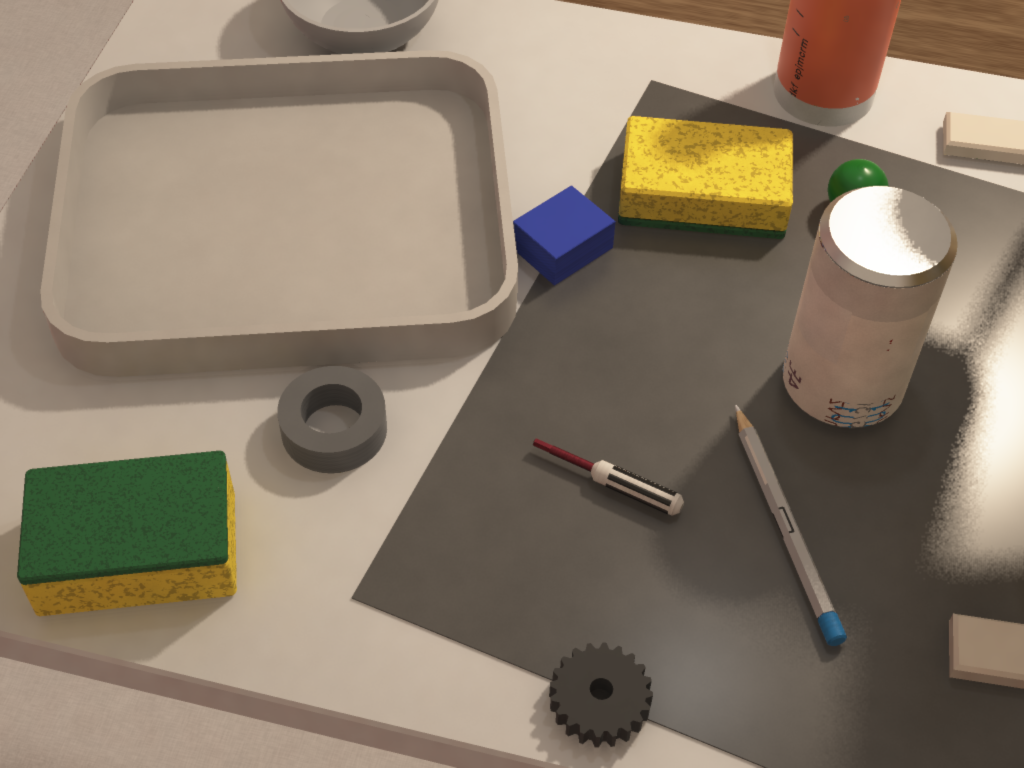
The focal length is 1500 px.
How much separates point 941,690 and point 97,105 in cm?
59.6

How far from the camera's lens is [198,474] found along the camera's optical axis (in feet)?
2.399

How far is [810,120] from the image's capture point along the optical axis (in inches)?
37.01

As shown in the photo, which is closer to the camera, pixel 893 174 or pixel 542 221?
pixel 542 221

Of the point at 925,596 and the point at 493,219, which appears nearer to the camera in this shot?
the point at 925,596

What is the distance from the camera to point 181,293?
0.845 m

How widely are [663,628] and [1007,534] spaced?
0.610 feet

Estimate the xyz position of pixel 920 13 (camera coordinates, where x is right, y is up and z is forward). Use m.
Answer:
(0.337, 0.305, 1.235)

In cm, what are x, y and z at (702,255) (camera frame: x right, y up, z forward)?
(11.1, 7.5, 87.2)

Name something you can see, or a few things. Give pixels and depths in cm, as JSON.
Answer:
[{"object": "can", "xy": [867, 304], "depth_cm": 71.5}, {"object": "tray", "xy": [280, 214], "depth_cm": 88.3}]

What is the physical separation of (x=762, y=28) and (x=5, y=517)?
79.9 centimetres

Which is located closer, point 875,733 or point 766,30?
point 875,733

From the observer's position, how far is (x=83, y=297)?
2.763 feet

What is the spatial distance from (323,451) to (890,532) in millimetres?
291

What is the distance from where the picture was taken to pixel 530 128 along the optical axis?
93.6 cm

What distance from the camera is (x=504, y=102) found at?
0.950 m

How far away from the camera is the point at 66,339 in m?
0.796

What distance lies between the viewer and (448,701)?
2.300ft
